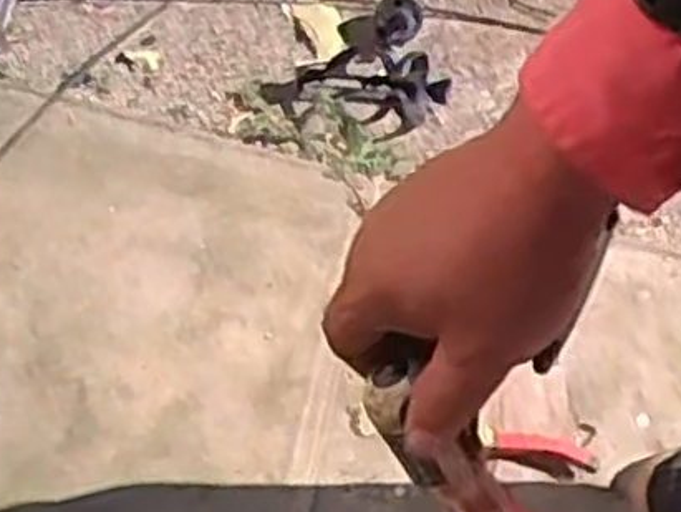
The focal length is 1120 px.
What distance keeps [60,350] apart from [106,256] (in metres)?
0.090

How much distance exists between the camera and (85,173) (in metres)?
0.927

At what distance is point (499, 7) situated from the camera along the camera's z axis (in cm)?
113.4

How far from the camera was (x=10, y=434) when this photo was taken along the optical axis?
78.8 cm

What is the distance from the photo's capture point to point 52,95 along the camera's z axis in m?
0.981

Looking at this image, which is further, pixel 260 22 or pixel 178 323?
pixel 260 22

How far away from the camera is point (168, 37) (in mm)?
1065

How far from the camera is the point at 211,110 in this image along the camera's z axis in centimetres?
101.4

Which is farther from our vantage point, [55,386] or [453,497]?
[55,386]

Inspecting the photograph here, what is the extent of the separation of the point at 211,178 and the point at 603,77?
0.624 metres

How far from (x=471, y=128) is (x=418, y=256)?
695mm

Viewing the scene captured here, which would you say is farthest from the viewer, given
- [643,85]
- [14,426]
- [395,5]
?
[395,5]

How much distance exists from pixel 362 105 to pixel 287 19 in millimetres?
132

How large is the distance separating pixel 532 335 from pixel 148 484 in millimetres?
454

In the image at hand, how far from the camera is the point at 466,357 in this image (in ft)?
1.338

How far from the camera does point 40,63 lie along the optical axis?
3.385ft

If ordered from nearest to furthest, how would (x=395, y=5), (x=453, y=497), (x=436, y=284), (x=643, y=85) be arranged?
(x=643, y=85) → (x=436, y=284) → (x=453, y=497) → (x=395, y=5)

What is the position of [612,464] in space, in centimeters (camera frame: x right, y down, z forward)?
(19.7, 15.1, 83.3)

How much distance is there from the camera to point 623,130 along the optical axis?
360 millimetres

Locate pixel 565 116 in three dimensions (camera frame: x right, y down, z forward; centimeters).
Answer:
(7.4, -4.6, 37.1)

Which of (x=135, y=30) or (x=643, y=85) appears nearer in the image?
(x=643, y=85)

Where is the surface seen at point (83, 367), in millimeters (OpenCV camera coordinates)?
(-190, 82, 828)

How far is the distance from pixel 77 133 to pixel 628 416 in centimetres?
50.8
